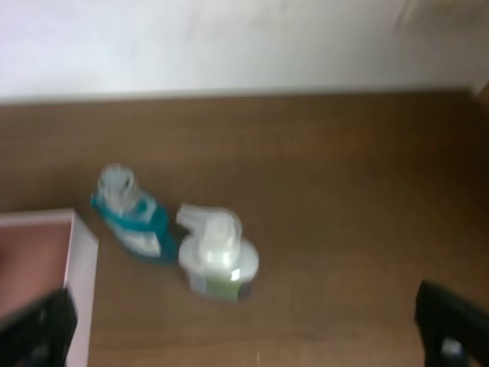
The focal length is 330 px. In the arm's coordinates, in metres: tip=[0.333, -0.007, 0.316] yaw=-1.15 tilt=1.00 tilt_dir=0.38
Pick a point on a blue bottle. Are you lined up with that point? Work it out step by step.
Blue bottle: at (136, 215)
Spot straight below the gripper: below the image
Offset right in the image ≈ -0.082 m
Offset up in the image ≈ 0.122 m
Image right, in the arm's axes = (cos(yaw), sin(yaw)) = (cos(-1.15), sin(-1.15)) = (0.408, -0.913)
Image up, in the arm's axes = (-sin(yaw), cos(yaw)) = (0.913, 0.408)
Move = offset right × image right + offset up × image up = -0.082 × (0.408, -0.913) + 0.122 × (0.913, 0.408) = (0.078, 0.125) m
Goal = tip + move = (0.333, -0.007) + (0.078, 0.125) = (0.411, 0.118) m
Length of the move = √(0.078² + 0.125²) = 0.147 m
Lined up (within 0.02 m)? 0.147 ≥ 0.02, so no
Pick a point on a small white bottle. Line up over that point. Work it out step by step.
Small white bottle: at (219, 258)
Spot straight below the gripper: below the image
Offset right in the image ≈ 0.000 m
Offset up in the image ≈ 0.085 m
Image right, in the arm's axes = (cos(yaw), sin(yaw)) = (cos(-1.15), sin(-1.15)) = (0.408, -0.913)
Image up, in the arm's axes = (-sin(yaw), cos(yaw)) = (0.913, 0.408)
Move = offset right × image right + offset up × image up = 0.000 × (0.408, -0.913) + 0.085 × (0.913, 0.408) = (0.078, 0.035) m
Goal = tip + move = (0.333, -0.007) + (0.078, 0.035) = (0.411, 0.028) m
Length of the move = √(0.078² + 0.035²) = 0.085 m
Lined up already (within 0.02 m)? 0.085 ≥ 0.02, so no
